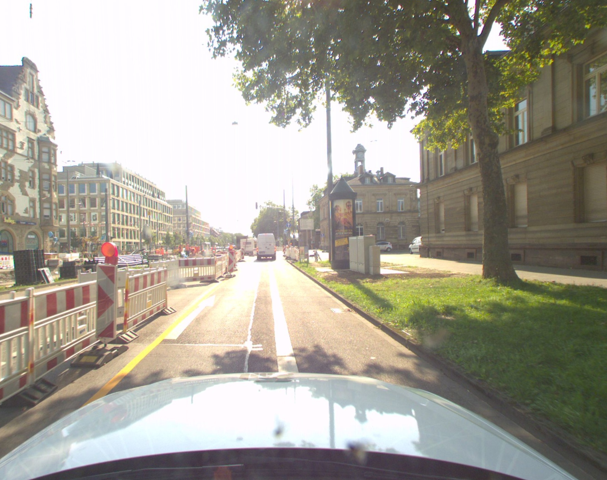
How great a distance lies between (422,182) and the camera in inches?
1041

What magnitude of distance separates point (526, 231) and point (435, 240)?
8.20 meters

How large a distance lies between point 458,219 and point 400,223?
109 ft

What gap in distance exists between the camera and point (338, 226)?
19.4 m

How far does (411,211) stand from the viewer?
5482 centimetres

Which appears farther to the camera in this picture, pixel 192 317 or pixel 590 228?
pixel 590 228

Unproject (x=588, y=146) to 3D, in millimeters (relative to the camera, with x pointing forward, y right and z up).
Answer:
(13774, 10370, 3399)

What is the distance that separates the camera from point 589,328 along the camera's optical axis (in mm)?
5211

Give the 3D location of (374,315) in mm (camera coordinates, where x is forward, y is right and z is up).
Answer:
(6939, 1381, -1516)

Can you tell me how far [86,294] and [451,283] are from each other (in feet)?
30.4

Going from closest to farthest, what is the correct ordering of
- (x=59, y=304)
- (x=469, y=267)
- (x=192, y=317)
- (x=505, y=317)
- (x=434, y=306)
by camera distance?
1. (x=59, y=304)
2. (x=505, y=317)
3. (x=192, y=317)
4. (x=434, y=306)
5. (x=469, y=267)

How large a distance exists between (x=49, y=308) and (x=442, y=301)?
7259 millimetres

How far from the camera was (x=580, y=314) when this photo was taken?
5929 millimetres

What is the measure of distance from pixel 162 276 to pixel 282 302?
3.27m

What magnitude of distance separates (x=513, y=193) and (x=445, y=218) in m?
5.80

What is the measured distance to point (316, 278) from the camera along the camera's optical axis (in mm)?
14021

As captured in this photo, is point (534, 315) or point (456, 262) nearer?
point (534, 315)

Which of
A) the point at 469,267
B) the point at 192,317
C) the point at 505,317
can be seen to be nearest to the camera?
the point at 505,317

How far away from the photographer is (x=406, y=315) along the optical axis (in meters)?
6.39

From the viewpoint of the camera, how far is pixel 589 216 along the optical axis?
14.1 meters

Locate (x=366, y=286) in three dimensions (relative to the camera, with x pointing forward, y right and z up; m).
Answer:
(10.53, 1.87, -1.41)

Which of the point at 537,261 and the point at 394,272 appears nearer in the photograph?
the point at 394,272

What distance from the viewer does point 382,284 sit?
36.6 feet
